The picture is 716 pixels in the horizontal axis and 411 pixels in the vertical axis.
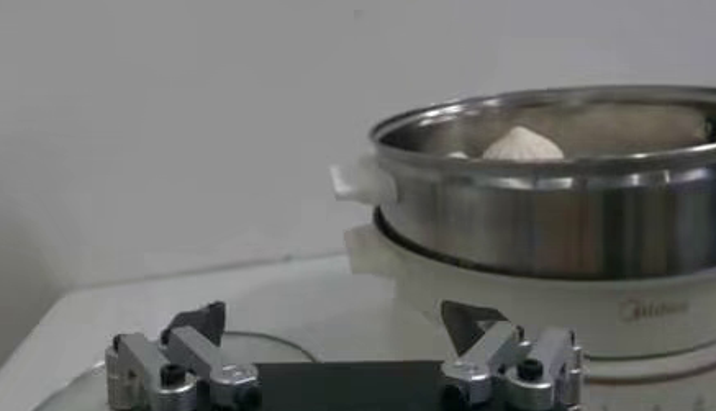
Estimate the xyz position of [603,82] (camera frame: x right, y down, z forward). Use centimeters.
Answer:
(33.4, -16.9, 77.1)

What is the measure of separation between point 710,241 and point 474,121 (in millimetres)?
255

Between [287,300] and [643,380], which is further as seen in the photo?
[287,300]

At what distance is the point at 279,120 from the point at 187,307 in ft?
0.88

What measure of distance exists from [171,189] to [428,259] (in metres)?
0.46

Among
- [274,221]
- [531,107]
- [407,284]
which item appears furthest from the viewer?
[274,221]

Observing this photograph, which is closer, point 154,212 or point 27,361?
point 27,361

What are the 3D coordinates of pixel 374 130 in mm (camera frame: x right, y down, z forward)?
(13, -64, 458)

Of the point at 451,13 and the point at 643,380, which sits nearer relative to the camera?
the point at 643,380

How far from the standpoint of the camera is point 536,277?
0.34 metres

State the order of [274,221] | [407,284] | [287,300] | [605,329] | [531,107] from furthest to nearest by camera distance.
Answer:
[274,221] → [287,300] → [531,107] → [407,284] → [605,329]

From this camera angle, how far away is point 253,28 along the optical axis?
0.67 m

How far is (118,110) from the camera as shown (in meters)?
0.67

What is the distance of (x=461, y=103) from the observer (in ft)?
1.80

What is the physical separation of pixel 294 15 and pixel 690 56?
1.801 ft

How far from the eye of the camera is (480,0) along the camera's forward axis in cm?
71.0

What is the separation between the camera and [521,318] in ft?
1.14

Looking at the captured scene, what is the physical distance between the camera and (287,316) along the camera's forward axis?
0.61 m

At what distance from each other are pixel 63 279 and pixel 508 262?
0.63 metres

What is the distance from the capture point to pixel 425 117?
1.709ft

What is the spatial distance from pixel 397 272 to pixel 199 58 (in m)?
0.42

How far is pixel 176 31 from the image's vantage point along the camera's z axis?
65.1 centimetres

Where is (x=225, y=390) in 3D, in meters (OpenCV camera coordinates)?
(-0.038, 0.052, 0.151)
